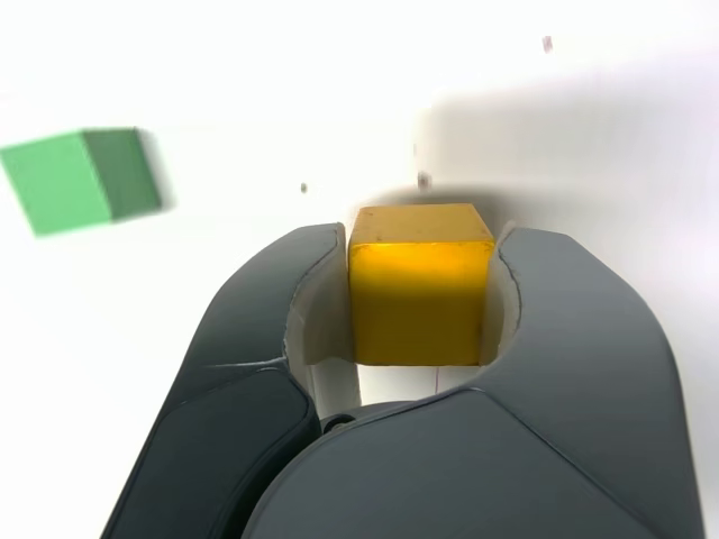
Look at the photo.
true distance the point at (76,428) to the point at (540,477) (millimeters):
313
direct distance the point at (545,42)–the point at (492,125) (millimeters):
38
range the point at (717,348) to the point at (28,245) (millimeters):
368
